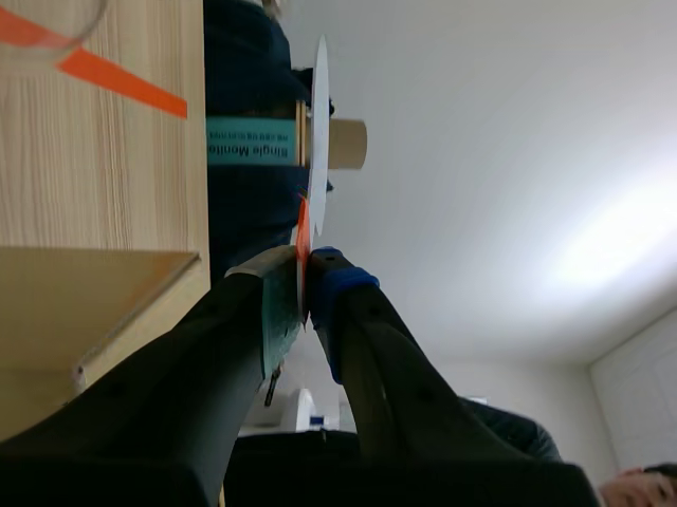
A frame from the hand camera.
Q1. Give me the depth of the point at (366, 53). A rough figure will do.
A1. About 95 centimetres from the camera.

Q2. What is the depth value of the point at (140, 127)? A rough figure will do.
A2. 34 centimetres.

Q3. I'd like the distance from the camera to the point at (194, 155). A rough figure will do.
A3. Depth: 46 centimetres.

Q4. Could you work out the distance between the point at (26, 52) and the point at (194, 155)? A rough figure will do.
A4. Looks like 24 centimetres.

Q5. What is the true 3D distance from the point at (140, 127) to the point at (462, 235)? A rough figure will do.
A5. Around 128 centimetres, point to point.

Q6. When you look at this picture and think about how far things are from the camera, which would you say is nearer, the point at (363, 174) or the point at (462, 235)?
A6. Looks like the point at (363, 174).

Q7. How far away from the viewer does the point at (563, 386) sit? A rough figure will do.
A7. 232 centimetres.

